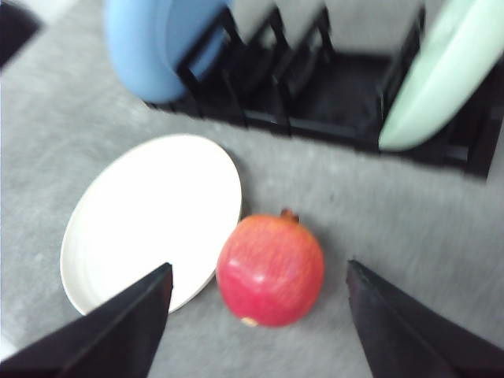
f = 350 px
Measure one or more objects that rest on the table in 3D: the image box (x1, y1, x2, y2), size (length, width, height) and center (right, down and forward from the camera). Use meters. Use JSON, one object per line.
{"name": "red pomegranate", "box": [217, 209, 324, 327], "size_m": [0.075, 0.065, 0.071], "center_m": [0.019, 0.063, 0.258]}

